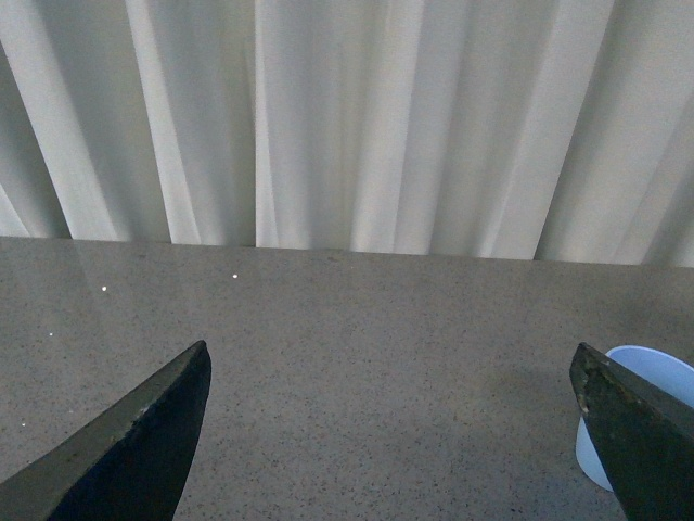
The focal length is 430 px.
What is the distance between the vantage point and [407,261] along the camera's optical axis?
26.10 inches

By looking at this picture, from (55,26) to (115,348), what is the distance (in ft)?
1.270

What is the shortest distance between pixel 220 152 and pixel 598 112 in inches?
20.14

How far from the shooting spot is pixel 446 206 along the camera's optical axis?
2.147ft

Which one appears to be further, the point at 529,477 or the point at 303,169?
the point at 303,169

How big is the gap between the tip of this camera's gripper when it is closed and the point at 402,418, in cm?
33.3

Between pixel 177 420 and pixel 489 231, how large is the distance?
63.3 cm

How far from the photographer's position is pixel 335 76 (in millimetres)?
564

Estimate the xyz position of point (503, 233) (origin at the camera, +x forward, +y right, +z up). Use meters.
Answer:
(0.648, 0.236, 0.049)

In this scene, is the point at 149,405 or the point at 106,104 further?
the point at 106,104

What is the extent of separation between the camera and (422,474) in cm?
35.9

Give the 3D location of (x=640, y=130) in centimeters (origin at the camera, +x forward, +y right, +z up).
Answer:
(54.8, 37.6, 17.4)

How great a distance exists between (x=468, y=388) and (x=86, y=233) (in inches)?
24.14

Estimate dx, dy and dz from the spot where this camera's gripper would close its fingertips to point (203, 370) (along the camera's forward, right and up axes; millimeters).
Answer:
(-6, -41, -2)

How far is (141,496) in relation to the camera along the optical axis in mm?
73

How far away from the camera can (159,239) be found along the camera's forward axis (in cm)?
71.5

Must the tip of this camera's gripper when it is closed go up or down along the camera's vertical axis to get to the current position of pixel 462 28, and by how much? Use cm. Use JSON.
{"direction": "up", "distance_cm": 29.8}

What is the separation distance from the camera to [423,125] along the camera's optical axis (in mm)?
562

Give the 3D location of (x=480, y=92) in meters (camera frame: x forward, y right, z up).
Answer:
(0.557, 0.174, 0.225)

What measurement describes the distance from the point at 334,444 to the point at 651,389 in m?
0.336

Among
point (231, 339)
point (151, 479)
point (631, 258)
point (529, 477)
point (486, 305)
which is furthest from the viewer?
point (631, 258)

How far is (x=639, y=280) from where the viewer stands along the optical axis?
0.637 metres

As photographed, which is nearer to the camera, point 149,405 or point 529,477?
point 149,405

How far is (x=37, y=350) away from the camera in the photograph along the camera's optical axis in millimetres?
469

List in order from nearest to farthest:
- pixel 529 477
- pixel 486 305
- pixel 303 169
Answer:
pixel 529 477 → pixel 486 305 → pixel 303 169

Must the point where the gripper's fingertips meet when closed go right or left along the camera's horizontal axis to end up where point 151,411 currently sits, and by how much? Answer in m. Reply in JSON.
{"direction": "left", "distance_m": 0.043}

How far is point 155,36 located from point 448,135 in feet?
1.228
